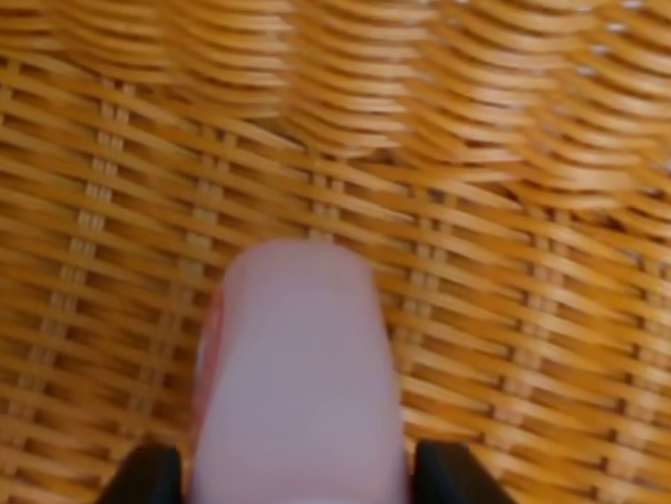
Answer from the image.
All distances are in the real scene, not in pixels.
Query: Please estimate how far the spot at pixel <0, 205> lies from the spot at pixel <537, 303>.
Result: approx. 0.110 metres
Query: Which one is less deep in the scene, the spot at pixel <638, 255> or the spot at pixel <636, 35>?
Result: the spot at pixel <636, 35>
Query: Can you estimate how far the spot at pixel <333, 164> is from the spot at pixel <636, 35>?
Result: approx. 0.062 metres
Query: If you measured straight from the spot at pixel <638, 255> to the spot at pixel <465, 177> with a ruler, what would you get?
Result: approx. 0.038 metres
